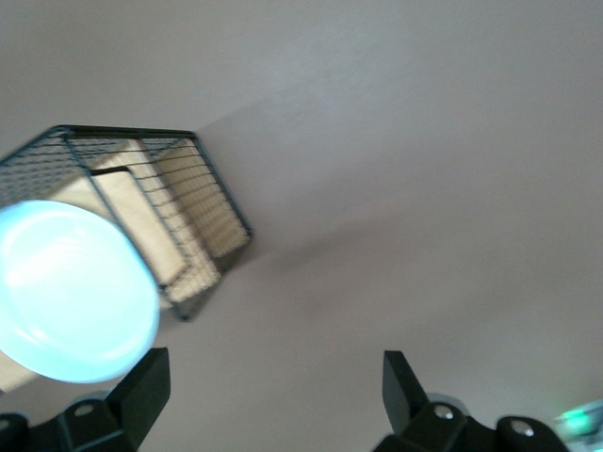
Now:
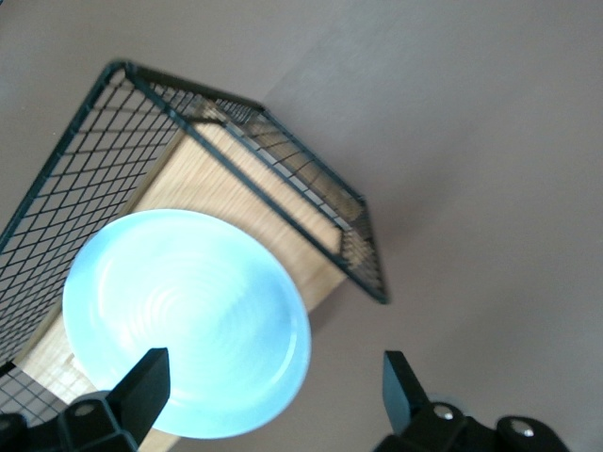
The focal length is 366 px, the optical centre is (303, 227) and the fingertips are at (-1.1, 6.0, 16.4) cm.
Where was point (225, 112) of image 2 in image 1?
[145, 149]
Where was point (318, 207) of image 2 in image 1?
[179, 245]
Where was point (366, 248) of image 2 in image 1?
[209, 278]
